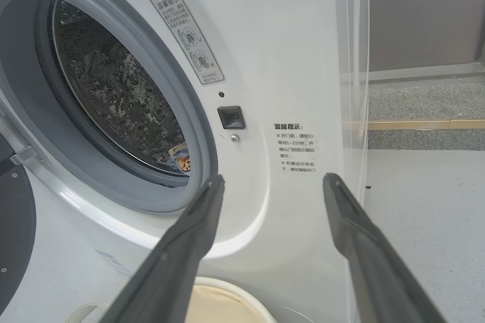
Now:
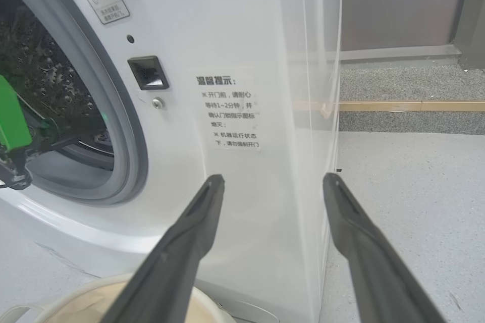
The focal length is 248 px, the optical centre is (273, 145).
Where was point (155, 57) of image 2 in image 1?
[238, 107]
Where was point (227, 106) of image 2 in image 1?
[294, 143]
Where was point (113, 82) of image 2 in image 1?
[201, 122]
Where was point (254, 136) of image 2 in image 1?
[312, 164]
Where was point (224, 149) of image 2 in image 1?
[287, 173]
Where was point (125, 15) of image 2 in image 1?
[221, 79]
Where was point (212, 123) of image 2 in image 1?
[281, 155]
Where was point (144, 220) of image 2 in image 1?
hidden
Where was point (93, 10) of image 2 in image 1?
[196, 75]
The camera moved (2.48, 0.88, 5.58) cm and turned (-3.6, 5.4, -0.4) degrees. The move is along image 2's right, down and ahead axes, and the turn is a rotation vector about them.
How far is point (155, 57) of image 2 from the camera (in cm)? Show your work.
Match in image 1: (238, 107)
Lens distortion: small
Without the rotation = (238, 107) rotated by (3.6, -5.4, 0.4) degrees = (214, 90)
Shift in x = 214 - 155 = 59 px
Pixels from centre = 214 - 273 = -59 px
Depth = (focal length · move right - pixels from centre · move ahead) / shift = (248 · 2.48 - (-59) · 5.58) / 59 = (615.04 - (-329.22)) / 59 = 944.26 / 59 = 16.0 cm
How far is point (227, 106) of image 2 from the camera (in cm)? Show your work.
Match in image 1: (294, 143)
Lens distortion: small
Without the rotation = (294, 143) rotated by (3.6, -5.4, 0.4) degrees = (271, 127)
Shift in x = 271 - 227 = 44 px
Pixels from centre = 271 - 273 = -2 px
Depth = (focal length · move right - pixels from centre · move ahead) / shift = (248 · 2.48 - (-2) · 5.58) / 44 = (615.04 - (-11.16)) / 44 = 626.2 / 44 = 14.2 cm
